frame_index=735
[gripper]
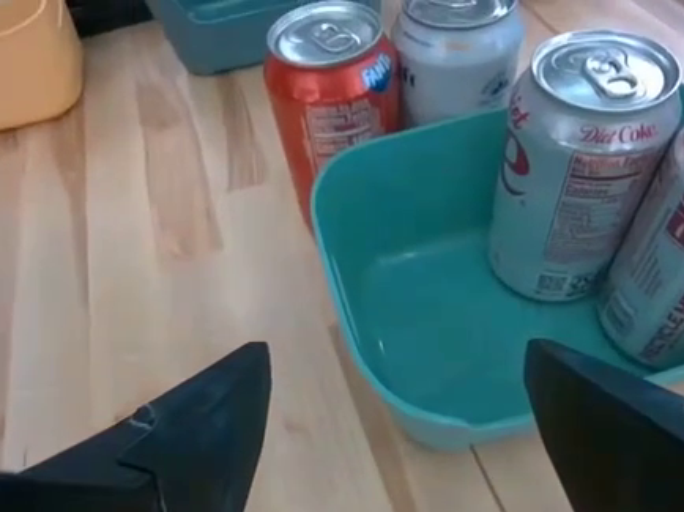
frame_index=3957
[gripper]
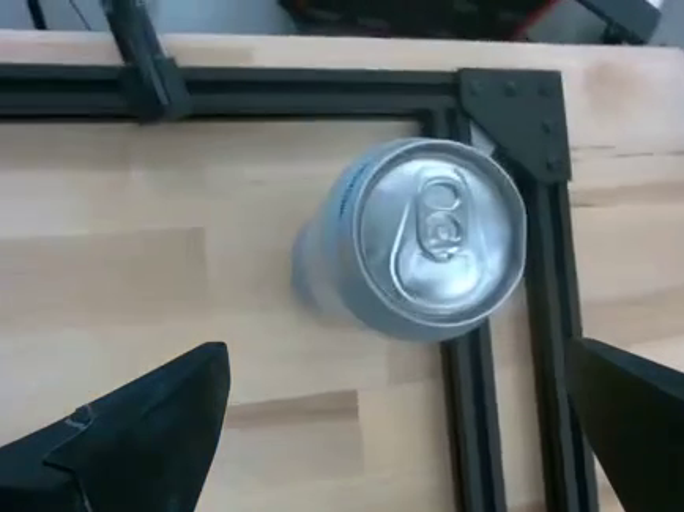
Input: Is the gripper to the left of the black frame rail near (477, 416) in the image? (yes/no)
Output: yes
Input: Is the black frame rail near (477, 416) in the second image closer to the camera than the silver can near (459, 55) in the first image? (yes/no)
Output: no
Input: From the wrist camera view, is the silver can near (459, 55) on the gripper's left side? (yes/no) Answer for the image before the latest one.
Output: no
